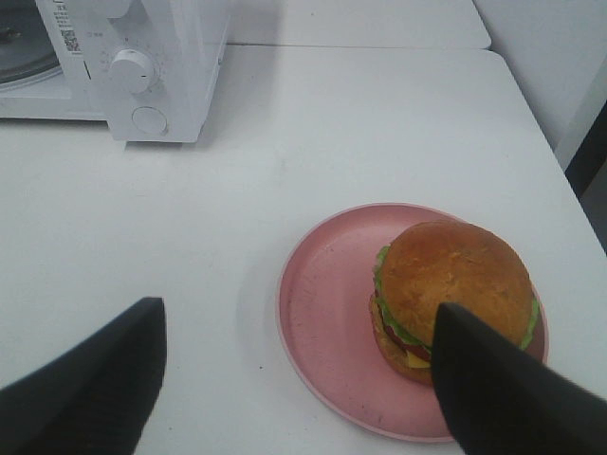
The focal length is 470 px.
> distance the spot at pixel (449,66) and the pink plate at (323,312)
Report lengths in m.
It comes to 0.431 m.
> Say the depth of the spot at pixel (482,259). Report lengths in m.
Somewhere near 0.290 m.
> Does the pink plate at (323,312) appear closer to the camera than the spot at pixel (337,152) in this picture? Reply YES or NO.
YES
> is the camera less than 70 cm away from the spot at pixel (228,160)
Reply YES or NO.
YES
